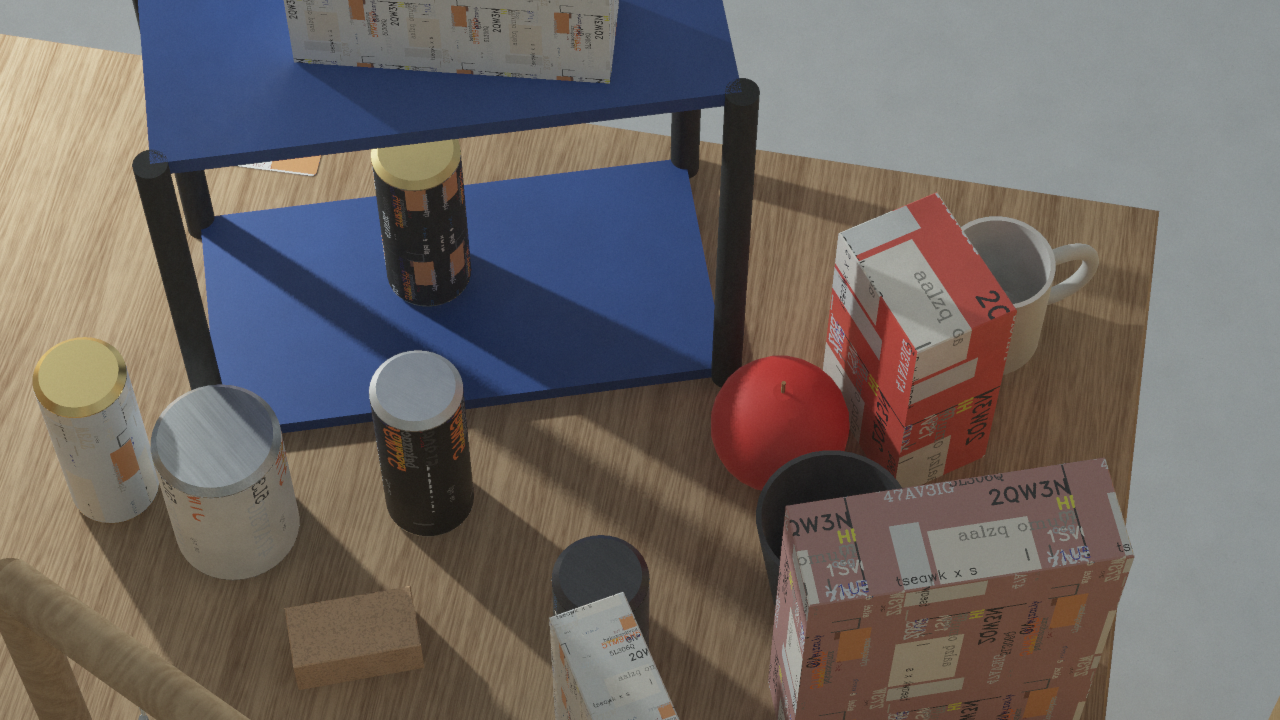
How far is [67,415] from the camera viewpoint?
5.044 ft

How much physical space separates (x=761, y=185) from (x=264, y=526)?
0.412m

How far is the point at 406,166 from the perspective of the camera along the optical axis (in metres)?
1.610

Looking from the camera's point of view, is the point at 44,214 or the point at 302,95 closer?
the point at 302,95

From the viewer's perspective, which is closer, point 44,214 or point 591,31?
point 591,31

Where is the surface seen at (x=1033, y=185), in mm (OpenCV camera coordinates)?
(407, -180, 2836)

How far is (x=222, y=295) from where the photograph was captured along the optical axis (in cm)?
172.2

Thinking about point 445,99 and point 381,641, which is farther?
point 381,641

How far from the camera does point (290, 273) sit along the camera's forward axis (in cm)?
173.1

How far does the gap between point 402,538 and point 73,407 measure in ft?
0.725

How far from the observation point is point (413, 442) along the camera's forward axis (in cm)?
154.4

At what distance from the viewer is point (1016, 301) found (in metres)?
1.730

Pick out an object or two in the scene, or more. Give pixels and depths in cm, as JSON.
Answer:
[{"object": "can", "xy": [423, 220], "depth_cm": 163.3}]

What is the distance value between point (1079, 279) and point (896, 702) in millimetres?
337

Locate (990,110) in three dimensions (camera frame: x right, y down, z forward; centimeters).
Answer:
(36.9, -26.2, 288.6)

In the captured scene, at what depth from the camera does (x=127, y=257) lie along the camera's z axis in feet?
5.741

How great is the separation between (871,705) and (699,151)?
430 mm

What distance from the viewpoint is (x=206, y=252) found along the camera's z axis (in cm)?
173.9
